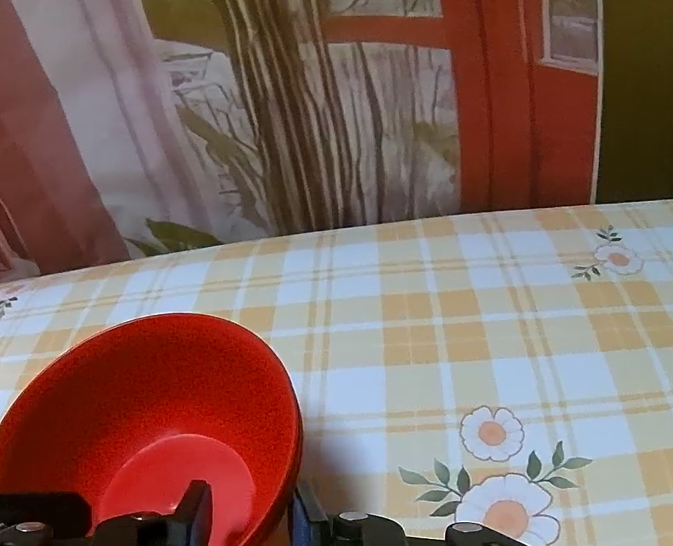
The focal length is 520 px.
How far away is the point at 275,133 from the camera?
0.367m

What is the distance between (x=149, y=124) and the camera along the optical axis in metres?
0.365

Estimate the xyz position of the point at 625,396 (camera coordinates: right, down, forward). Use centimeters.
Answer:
(13.2, 4.8, 20.4)

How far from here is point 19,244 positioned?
1.467 feet

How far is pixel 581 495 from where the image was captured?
0.172 m

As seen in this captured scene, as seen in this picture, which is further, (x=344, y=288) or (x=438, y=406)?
(x=344, y=288)

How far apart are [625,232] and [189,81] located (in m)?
0.305

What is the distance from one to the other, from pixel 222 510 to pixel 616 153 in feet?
1.162

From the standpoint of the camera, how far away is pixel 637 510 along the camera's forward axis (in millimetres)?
162

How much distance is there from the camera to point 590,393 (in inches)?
8.22

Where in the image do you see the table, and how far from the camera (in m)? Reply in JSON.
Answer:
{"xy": [553, 336], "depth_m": 0.238}

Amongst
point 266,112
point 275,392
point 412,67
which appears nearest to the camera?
point 275,392

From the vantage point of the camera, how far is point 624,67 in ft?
1.005

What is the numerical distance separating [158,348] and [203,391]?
2.2 centimetres

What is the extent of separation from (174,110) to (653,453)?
1.175ft

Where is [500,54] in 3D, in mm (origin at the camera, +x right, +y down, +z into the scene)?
(111, -147, 312)

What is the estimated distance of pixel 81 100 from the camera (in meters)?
0.352

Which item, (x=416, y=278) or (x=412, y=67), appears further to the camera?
(x=412, y=67)
